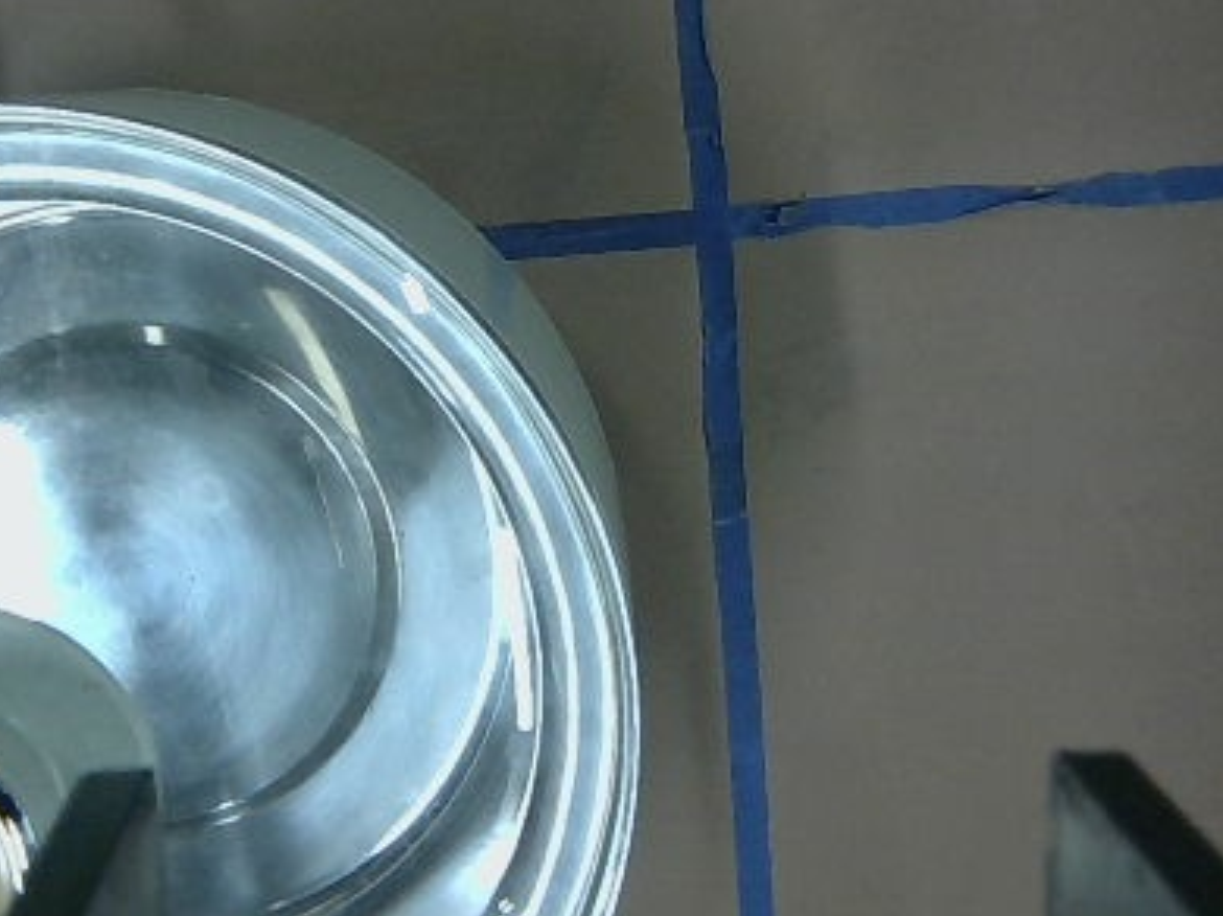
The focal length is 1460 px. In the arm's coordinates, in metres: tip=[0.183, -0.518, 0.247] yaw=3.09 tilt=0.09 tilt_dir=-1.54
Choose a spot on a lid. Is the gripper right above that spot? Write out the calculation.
Lid: pixel (58, 368)
Going straight down, the gripper lands at: (556, 554)
Error right in the picture ≈ -0.122 m
Error up in the picture ≈ 0.030 m
Picture right, in the arm's axes = (cos(yaw), sin(yaw)) = (cos(3.09), sin(3.09)) = (-0.999, 0.052)
Picture up, in the arm's axes = (-sin(yaw), cos(yaw)) = (-0.052, -0.999)
Move = error right × picture right + error up × picture up = -0.122 × (-0.999, 0.052) + 0.030 × (-0.052, -0.999) = (0.120, -0.036) m
Goal = tip + move = (0.183, -0.518) + (0.120, -0.036) = (0.303, -0.554) m
Distance to move = √(0.120² + (-0.036)²) = 0.125 m
Lined up (within 0.02 m)? 0.125 ≥ 0.02, so no
